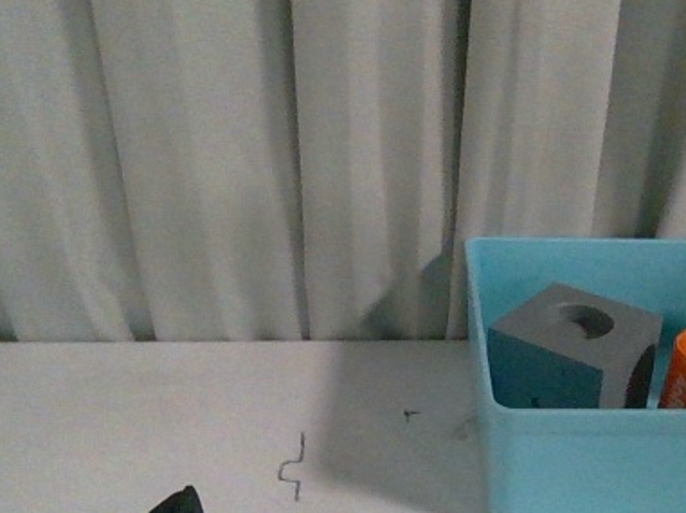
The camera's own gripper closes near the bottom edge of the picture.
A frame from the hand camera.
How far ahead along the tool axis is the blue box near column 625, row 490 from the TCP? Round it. 0.24 metres.
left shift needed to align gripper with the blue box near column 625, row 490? No.
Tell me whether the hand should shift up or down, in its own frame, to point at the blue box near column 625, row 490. Down.
